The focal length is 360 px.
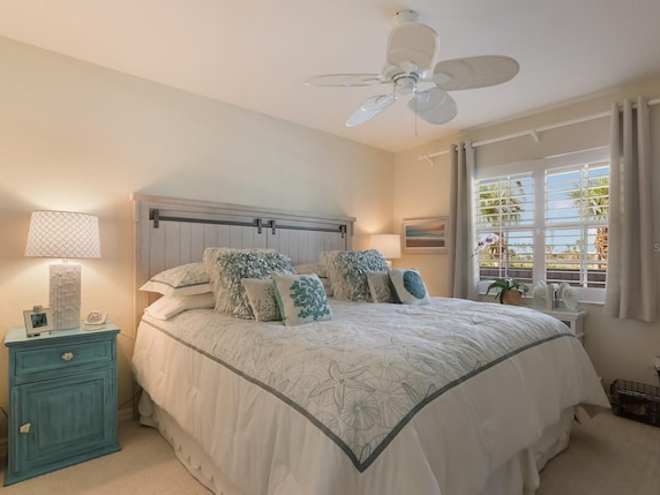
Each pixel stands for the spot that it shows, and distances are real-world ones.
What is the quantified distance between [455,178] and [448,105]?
1.81 metres

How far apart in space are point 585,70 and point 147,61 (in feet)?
10.3

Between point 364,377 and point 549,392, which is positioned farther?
point 549,392

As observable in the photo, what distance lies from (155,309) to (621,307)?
11.3ft

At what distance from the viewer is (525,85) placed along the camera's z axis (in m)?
2.90

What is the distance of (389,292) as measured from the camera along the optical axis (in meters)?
2.83

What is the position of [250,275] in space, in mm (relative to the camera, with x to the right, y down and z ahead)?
(-509, 179, 2348)

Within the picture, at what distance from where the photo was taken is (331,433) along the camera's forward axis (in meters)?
1.09

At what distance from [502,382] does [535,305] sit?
2111mm

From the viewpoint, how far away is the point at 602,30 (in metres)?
2.17

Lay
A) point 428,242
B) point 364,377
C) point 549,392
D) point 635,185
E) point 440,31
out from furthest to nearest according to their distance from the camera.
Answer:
1. point 428,242
2. point 635,185
3. point 440,31
4. point 549,392
5. point 364,377

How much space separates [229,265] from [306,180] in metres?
1.72

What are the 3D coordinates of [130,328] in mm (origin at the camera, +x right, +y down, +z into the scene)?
(-1458, 592, 2669)

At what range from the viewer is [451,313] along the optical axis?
224 centimetres

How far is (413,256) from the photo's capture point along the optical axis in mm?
4507

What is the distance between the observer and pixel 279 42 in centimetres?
230

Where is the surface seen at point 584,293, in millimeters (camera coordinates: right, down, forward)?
(2197, 399, 3159)

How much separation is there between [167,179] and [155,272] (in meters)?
0.75

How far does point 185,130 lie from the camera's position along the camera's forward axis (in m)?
2.98

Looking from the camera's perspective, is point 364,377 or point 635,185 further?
point 635,185

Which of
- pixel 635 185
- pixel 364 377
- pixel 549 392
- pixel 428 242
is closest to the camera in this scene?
pixel 364 377

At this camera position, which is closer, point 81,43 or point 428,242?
point 81,43

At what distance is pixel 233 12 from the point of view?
2020mm
